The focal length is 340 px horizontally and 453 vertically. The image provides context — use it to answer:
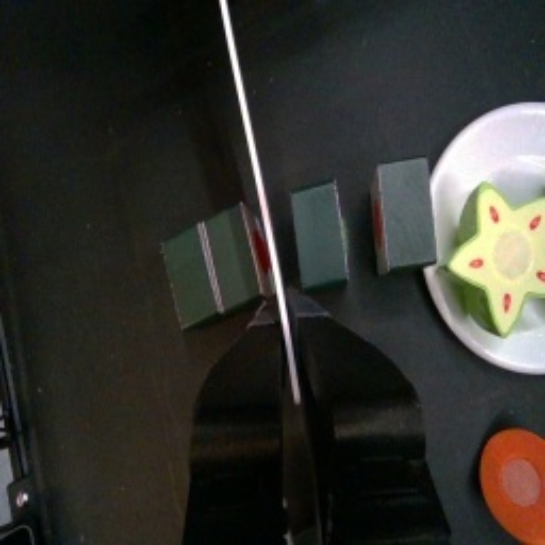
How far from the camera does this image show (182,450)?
0.550 feet

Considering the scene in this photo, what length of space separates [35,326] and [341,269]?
0.567ft

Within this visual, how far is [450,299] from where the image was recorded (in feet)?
0.498

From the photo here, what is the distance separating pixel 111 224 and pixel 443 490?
0.195 metres

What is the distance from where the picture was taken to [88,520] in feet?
0.567

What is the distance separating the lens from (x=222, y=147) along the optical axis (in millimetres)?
177

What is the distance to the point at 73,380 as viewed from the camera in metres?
0.181

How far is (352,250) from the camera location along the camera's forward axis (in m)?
0.163

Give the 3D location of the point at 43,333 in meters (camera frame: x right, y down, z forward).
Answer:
(-0.130, 0.026, 0.186)

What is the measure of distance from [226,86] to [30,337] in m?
0.152

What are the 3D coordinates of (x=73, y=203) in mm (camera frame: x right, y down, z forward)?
(-115, -29, 190)

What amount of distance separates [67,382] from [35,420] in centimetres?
2.4

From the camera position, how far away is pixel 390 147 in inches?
6.43

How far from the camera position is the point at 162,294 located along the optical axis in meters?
0.177

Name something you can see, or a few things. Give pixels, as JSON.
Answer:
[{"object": "end block", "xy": [213, 271]}]
